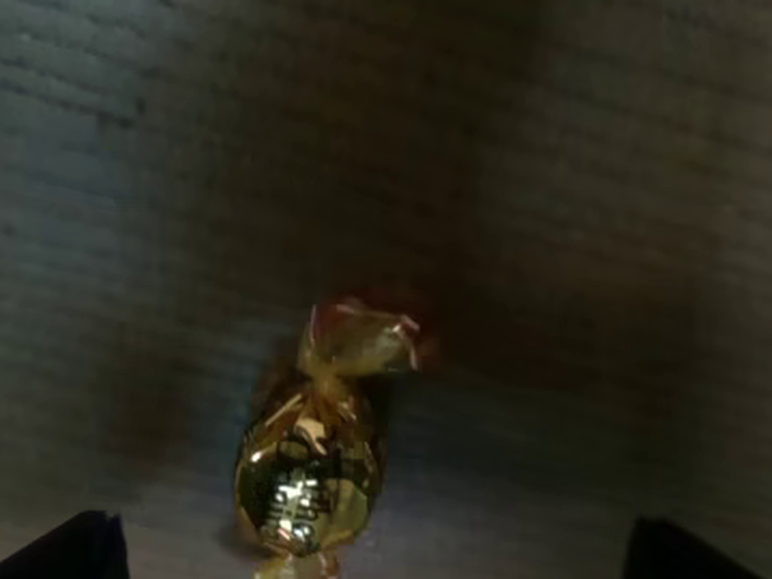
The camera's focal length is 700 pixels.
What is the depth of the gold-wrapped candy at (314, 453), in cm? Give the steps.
Real size ~ 1.9 cm
Endpoints: (246, 429), (380, 476)
Size in the image = sqrt((380 - 246)**2 + (476 - 429)**2) = 142 px
Depth = focal length * real size / size in the image = 700 * 1.9 / 142 = 9.4 cm
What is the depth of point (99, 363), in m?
0.098
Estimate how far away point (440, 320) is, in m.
0.098
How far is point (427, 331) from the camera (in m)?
0.098
